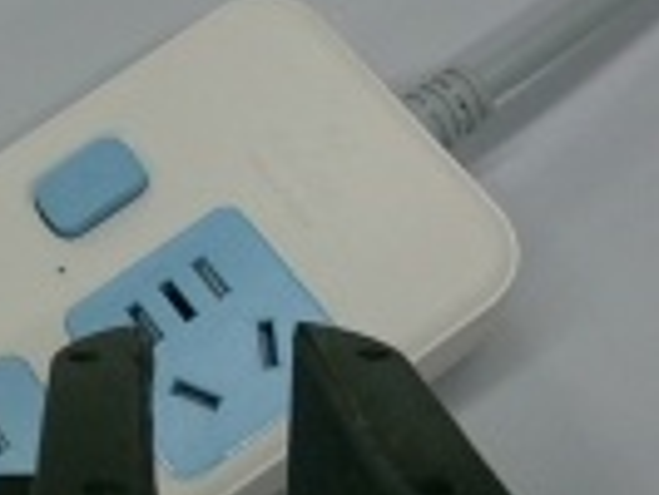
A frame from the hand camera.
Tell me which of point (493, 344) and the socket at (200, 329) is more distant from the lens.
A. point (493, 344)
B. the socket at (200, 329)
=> A
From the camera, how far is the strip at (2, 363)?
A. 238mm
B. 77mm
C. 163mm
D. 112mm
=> C
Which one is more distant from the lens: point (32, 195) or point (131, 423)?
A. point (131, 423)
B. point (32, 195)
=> B
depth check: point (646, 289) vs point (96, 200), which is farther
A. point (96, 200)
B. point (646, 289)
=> B
